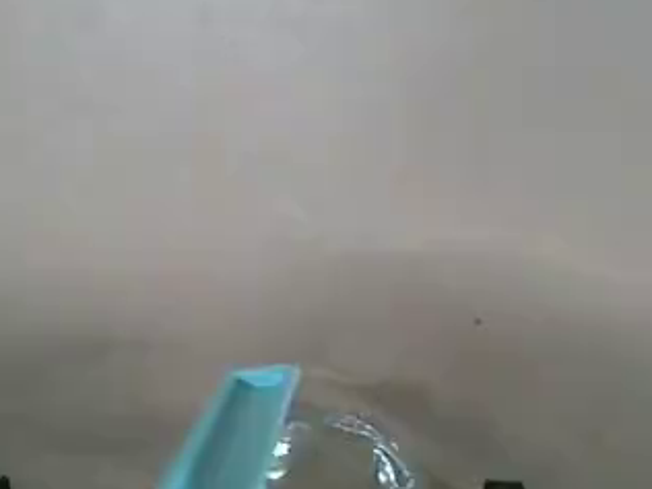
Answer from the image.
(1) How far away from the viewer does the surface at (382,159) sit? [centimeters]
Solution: 27.4
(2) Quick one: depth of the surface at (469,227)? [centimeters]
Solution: 27.4
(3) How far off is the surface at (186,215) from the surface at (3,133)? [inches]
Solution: 2.9
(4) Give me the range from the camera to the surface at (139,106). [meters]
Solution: 0.279
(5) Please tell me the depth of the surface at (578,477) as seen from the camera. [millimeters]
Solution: 278
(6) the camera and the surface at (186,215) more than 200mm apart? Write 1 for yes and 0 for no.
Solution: 1
